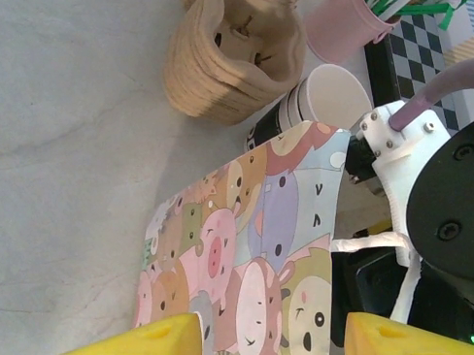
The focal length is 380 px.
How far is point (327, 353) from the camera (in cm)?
14.9
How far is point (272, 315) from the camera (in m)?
0.178
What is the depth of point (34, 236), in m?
0.331
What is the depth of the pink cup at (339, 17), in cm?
55.7
